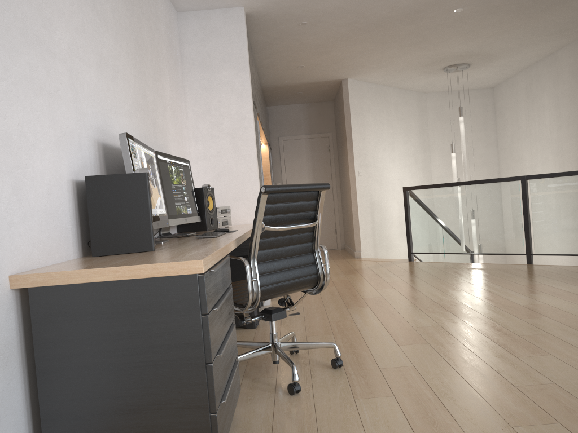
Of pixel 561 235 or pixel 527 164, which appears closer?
pixel 561 235

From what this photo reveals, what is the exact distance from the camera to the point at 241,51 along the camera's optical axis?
4.50 meters

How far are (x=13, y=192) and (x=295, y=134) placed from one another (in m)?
7.68

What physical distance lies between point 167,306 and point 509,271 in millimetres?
4629

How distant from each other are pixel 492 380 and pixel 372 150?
19.0ft

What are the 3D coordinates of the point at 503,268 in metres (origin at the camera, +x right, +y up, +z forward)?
(2.35, -0.57, 5.49)

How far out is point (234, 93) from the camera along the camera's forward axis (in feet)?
14.8

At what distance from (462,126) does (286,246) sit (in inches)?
215

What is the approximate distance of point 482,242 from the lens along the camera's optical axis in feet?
19.7

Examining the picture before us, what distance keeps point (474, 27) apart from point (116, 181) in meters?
4.93

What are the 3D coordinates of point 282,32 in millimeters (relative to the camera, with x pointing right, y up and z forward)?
(-68, 1930, 5259)

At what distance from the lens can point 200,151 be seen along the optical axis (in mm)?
4521

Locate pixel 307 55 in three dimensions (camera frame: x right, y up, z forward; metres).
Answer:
(0.23, 1.98, 6.13)

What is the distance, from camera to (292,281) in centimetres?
255

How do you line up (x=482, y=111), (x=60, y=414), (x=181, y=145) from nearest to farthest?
1. (x=60, y=414)
2. (x=181, y=145)
3. (x=482, y=111)

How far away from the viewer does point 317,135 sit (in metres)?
9.07

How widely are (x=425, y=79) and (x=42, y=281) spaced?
24.3ft

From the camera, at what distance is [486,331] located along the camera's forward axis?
313cm

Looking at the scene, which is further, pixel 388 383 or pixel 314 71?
pixel 314 71

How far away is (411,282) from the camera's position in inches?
202

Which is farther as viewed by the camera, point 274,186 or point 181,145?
point 181,145

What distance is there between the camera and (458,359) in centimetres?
266

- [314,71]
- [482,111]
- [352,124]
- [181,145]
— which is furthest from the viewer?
[482,111]
